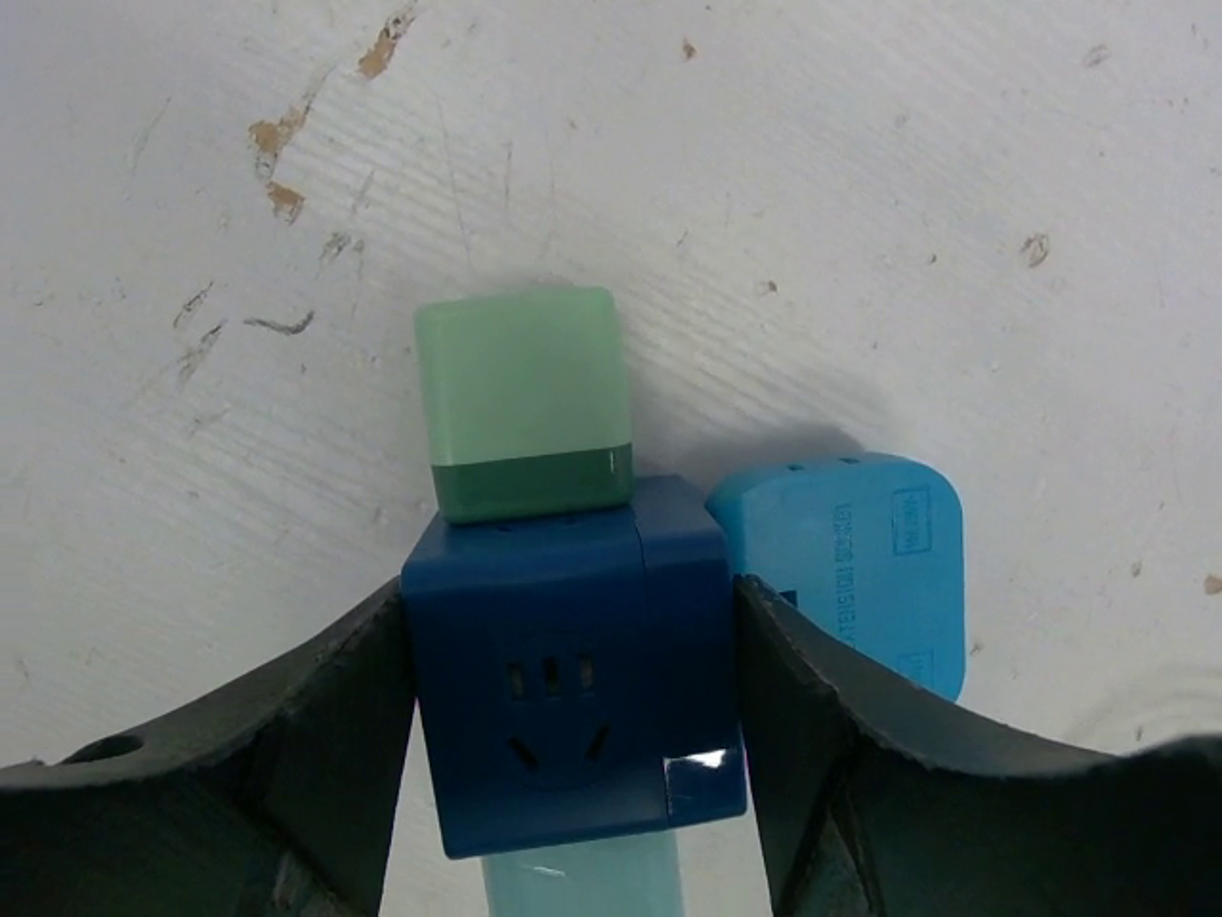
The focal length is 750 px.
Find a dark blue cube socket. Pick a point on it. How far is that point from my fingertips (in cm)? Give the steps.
Where the fingertips would meet: pixel (582, 588), depth ≈ 14.8 cm
Dark blue cube socket: pixel (575, 635), depth ≈ 13.0 cm
Ahead = object depth − fingertip depth = 13.0 − 14.8 = -1.8 cm
Right of the fingertips ≈ 0.0 cm
Down from the fingertips ≈ 0.5 cm
Distance = √(ahead² + right² + down²) = √((-1.8)² + 0.0² + 0.5²) = 1.9 cm
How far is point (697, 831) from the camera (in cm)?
20.6
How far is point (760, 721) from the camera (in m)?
0.12
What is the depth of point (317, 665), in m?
0.10
